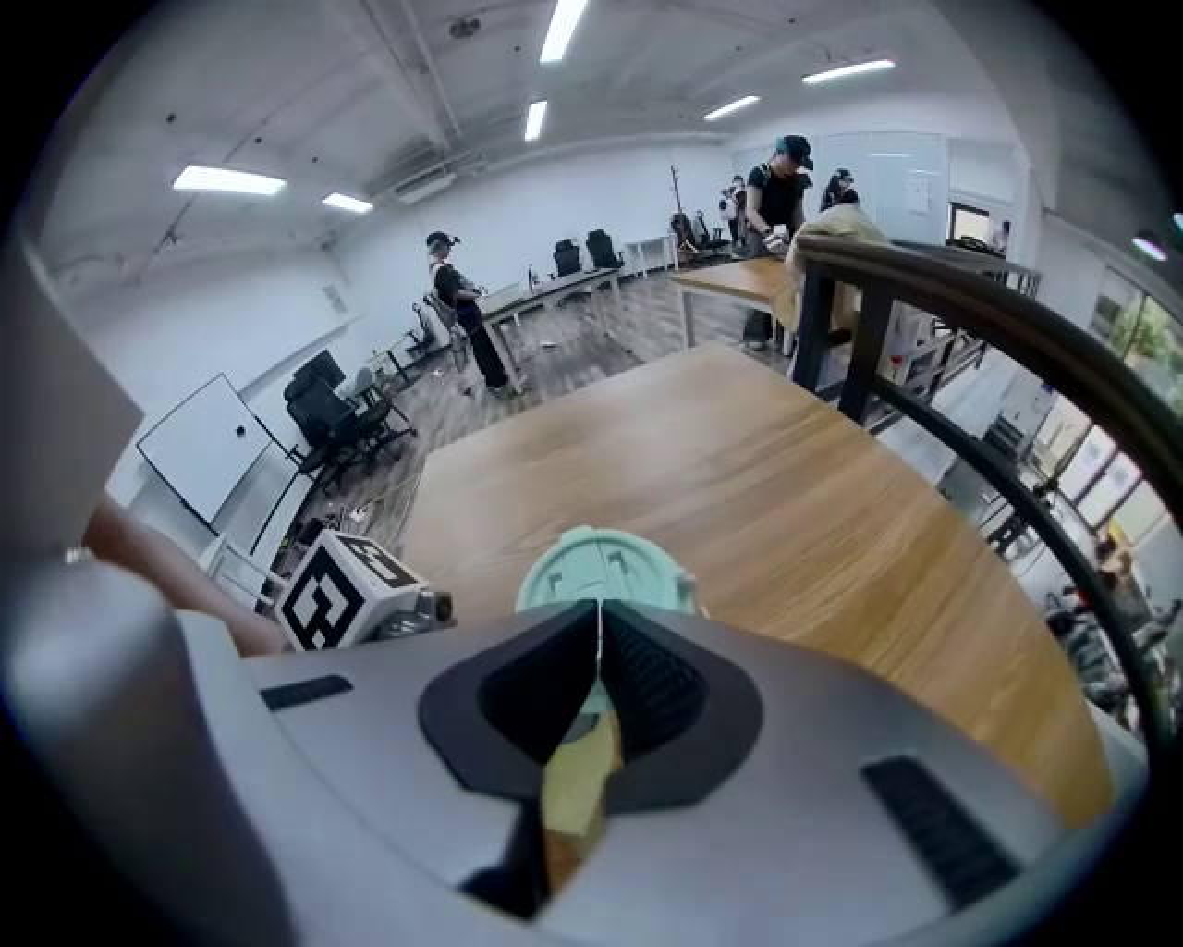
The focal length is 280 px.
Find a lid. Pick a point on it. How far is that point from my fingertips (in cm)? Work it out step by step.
Where the fingertips would meet: pixel (582, 596), depth ~ 10.7 cm
Lid: pixel (601, 565), depth ~ 14.8 cm
Forward = object depth - fingertip depth = 14.8 - 10.7 = 4.1 cm
Right of the fingertips ~ 0.8 cm
Down from the fingertips ~ 0.2 cm
Total distance = sqrt(forward**2 + right**2 + down**2) = sqrt(4.1**2 + 0.8**2 + 0.2**2) = 4.2 cm
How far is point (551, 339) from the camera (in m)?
3.440
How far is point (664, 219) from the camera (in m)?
4.204
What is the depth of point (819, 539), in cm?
27.0
